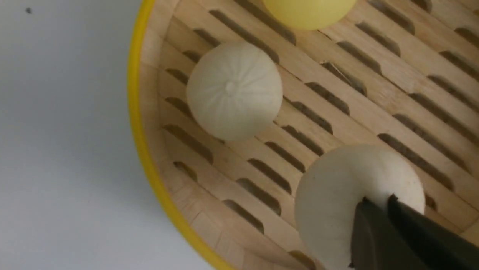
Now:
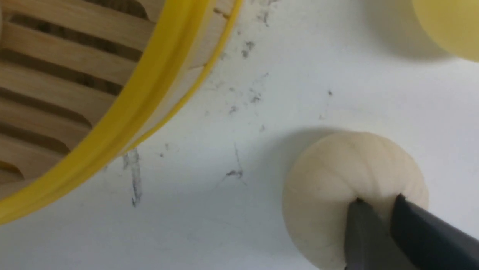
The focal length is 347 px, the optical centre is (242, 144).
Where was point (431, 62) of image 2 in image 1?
out of view
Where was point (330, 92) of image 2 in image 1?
out of view
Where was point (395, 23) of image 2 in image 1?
out of view
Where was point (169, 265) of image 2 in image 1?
out of view
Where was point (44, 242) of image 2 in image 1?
out of view
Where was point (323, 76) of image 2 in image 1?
out of view
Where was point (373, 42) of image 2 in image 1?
out of view
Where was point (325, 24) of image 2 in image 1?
out of view
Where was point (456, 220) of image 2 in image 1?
out of view
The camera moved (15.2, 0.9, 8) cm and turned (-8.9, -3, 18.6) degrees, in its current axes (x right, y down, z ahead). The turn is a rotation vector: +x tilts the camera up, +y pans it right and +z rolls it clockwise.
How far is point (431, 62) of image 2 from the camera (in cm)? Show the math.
Same point in image 1: out of view, so can't triangulate
Depth ≈ 13.2 cm
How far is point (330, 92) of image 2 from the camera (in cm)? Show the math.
Same point in image 1: out of view, so can't triangulate
Depth ≈ 13.8 cm
